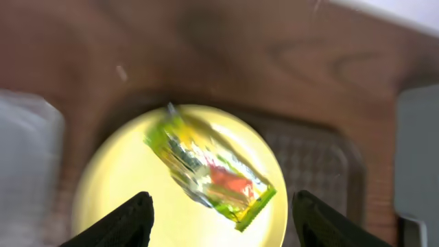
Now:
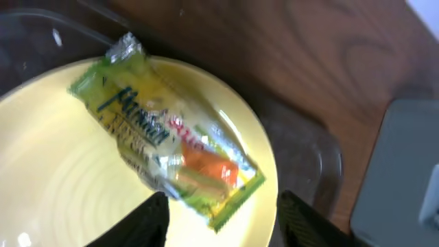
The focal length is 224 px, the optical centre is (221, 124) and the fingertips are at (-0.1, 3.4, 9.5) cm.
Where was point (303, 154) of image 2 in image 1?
[325, 156]
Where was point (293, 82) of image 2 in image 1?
[297, 104]
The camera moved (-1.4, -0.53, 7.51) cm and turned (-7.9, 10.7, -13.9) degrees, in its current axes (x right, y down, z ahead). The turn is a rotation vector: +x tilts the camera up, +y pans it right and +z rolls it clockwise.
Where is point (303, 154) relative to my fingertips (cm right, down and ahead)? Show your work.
Same point in image 1: (325, 156)
Lens distortion: small
Without the rotation = (325, 156) rotated by (7.9, -10.7, 13.9) degrees = (271, 141)
Parallax in x = 271 - 303 = -32 px
Pixels from centre = 271 - 221 = 50 px
Depth = (focal length * move right - pixels from centre * move ahead) / parallax = (224 * (-1.4) - 50 * 7.51) / (-32) = (-313.6 - 375.5) / (-32) = -689.1 / (-32) = 21.5 cm
Right of the camera = (x - centre x) * depth / focal length = (303 - 221) * 21.5 / 224 = 7.9 cm
Down from the camera = (y - centre y) * depth / focal length = (154 - 124) * 21.5 / 224 = 2.9 cm
Offset = (right, down, depth) - fingertips = (7.9, 2.9, 21.5) - (-0.1, 3.4, 9.5) = (8.0, -0.5, 12.0) cm
Between the fingers? no
